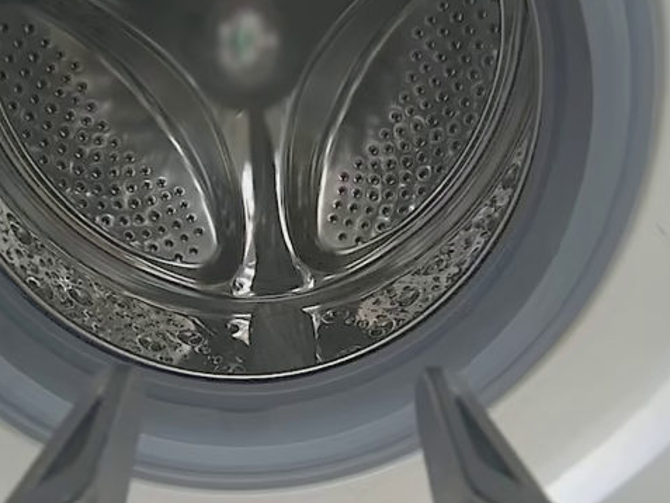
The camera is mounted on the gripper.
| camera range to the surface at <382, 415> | 32.7 centimeters |
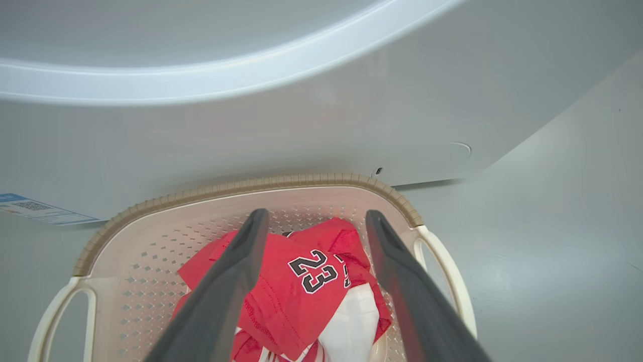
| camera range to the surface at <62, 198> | 20.6 centimeters |
